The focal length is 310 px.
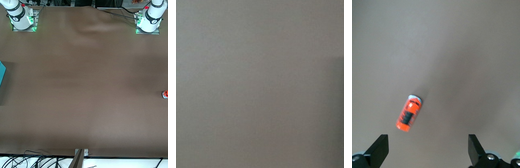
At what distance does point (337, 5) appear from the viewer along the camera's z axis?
535mm

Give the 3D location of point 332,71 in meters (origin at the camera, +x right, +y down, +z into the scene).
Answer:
(0.128, -0.023, 0.542)

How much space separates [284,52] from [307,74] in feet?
0.18

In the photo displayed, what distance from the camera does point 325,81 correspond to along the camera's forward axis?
54.5cm

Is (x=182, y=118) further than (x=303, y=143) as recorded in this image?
Yes

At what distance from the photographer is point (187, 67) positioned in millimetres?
591

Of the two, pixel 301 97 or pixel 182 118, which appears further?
pixel 182 118

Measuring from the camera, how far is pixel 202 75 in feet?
1.93

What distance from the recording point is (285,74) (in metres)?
0.56

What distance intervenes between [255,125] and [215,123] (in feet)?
0.25

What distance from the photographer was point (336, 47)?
53.8cm

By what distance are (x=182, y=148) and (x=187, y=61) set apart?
0.524 ft

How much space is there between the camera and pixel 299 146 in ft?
1.83

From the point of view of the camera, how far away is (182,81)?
23.40 inches

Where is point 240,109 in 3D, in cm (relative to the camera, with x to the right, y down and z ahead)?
(-3.3, 4.7, 57.6)

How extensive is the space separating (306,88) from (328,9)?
0.467 ft

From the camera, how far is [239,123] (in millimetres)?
578

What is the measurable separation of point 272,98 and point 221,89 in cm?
9.4

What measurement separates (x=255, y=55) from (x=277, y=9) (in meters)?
0.09

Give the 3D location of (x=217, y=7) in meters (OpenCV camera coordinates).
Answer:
(-0.071, -0.132, 0.575)
